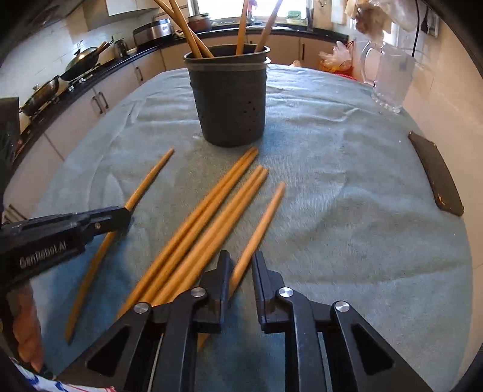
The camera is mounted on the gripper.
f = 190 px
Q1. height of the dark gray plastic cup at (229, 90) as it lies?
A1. Around 9.5 cm.

